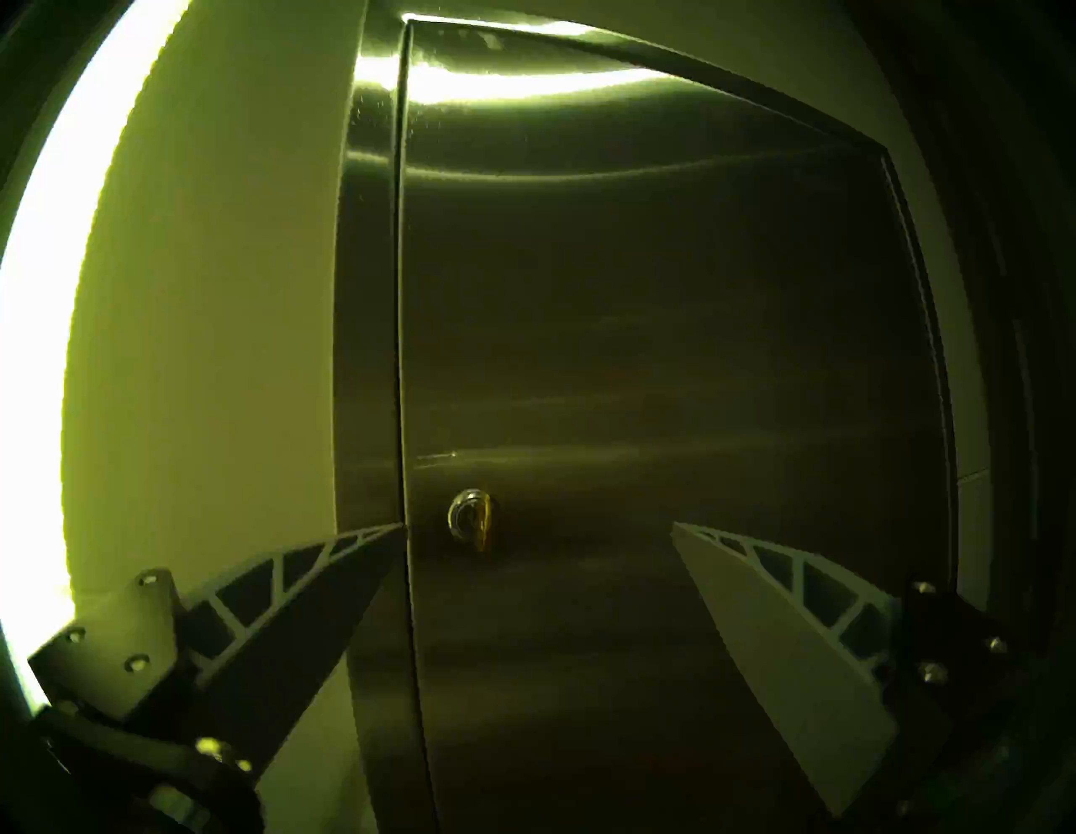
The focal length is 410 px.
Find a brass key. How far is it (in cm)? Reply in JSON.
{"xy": [481, 523], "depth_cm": 16.3}
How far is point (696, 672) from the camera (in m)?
0.19
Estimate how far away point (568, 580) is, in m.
0.17
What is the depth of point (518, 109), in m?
0.19
